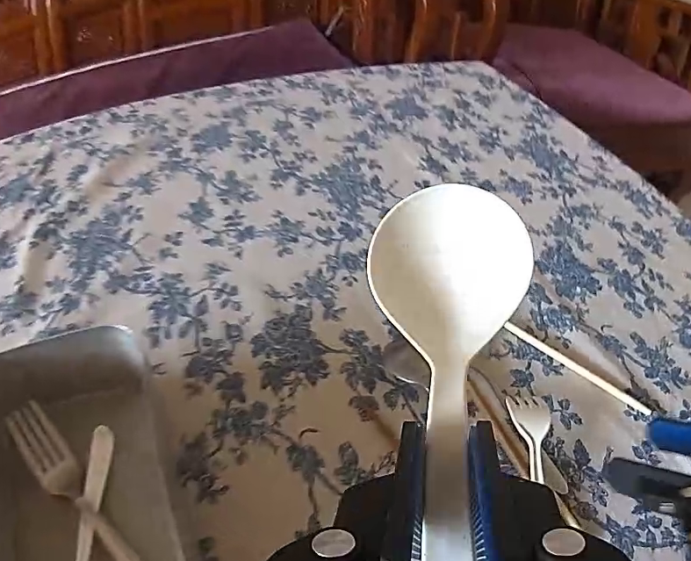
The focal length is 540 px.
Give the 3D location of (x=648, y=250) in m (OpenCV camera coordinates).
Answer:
(0.274, -0.030, 0.438)

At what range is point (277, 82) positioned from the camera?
0.677 meters

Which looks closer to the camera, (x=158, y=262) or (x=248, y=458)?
(x=248, y=458)

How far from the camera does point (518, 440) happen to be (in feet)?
0.956

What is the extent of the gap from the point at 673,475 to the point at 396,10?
0.900 metres

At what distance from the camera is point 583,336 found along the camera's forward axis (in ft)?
1.172

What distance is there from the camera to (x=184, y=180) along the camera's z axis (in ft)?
1.643

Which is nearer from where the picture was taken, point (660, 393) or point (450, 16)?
point (660, 393)

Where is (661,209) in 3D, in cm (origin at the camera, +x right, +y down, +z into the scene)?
(32.8, -7.9, 49.4)

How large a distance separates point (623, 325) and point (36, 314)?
1.478 feet

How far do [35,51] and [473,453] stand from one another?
134.6 centimetres

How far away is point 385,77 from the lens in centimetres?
70.2

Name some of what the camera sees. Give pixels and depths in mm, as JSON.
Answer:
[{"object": "white plastic ladle-shaped spoon", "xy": [449, 384], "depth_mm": 155}, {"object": "white plastic fork", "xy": [41, 445], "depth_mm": 271}, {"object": "blue-flowered tablecloth", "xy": [204, 226], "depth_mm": 445}, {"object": "grey utensil tray", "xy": [10, 375], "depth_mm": 277}, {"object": "pale chopstick", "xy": [572, 366], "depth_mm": 335}]

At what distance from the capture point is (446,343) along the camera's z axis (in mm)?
165

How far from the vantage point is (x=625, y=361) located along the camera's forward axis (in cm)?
34.1

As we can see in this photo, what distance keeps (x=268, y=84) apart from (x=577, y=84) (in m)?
0.646

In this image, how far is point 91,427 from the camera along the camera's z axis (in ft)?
0.971

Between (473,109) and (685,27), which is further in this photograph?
(685,27)
